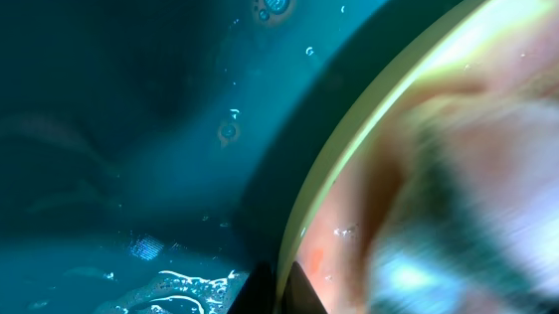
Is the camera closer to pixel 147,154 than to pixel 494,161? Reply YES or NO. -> YES
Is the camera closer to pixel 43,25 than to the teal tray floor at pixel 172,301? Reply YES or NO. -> YES
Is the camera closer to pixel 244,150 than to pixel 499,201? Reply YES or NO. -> YES
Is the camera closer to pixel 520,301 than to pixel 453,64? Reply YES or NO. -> NO
